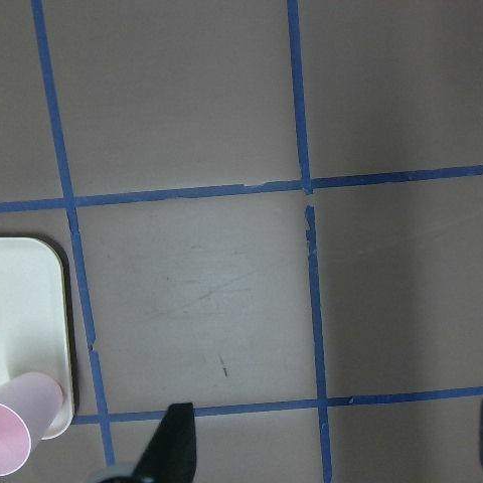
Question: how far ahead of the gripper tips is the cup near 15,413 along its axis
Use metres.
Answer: 0.246 m

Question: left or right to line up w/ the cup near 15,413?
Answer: left

